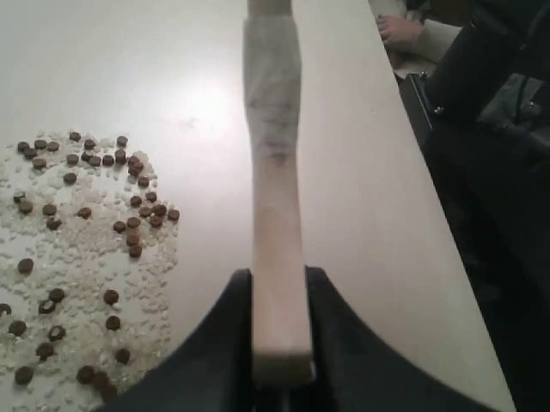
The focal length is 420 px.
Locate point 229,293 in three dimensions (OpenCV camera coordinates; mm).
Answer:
(-10, 25, 101)

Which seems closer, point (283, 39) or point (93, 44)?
point (283, 39)

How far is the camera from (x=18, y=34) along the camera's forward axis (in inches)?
14.43

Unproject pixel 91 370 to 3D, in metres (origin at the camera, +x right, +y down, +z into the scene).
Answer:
(-0.087, 0.088, 0.204)

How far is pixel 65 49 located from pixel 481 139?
1.329ft

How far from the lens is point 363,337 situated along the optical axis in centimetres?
8.0

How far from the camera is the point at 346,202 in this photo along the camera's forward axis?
345mm

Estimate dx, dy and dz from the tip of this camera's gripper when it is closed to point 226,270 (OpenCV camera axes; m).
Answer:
(-0.031, 0.021, 0.146)

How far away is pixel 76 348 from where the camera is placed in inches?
8.28

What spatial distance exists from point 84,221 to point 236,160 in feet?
0.407

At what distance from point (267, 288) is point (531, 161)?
1.460 feet

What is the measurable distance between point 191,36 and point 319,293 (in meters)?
0.412

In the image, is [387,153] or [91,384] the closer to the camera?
[91,384]

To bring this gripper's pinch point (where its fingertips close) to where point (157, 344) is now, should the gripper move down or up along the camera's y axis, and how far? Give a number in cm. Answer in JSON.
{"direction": "down", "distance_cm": 5.1}

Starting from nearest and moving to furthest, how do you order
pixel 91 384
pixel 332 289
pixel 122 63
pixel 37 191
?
1. pixel 332 289
2. pixel 91 384
3. pixel 37 191
4. pixel 122 63

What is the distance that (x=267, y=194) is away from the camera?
0.326 ft

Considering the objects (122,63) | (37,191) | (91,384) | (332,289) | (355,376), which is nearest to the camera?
(355,376)

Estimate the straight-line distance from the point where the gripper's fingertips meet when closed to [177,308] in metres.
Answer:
0.137

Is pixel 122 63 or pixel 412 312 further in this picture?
pixel 122 63

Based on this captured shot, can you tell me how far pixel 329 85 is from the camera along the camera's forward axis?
0.469 meters

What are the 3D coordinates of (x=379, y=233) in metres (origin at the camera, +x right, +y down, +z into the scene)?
(0.083, 0.036, 0.331)

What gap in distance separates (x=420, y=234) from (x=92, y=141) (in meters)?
0.262

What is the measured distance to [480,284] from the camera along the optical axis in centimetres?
33.3

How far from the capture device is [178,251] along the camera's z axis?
26.5 cm

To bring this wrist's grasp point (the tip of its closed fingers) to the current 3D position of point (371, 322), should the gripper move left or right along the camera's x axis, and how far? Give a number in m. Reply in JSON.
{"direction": "right", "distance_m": 0.061}

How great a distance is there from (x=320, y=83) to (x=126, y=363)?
34.7 cm

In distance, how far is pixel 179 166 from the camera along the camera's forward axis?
316 mm
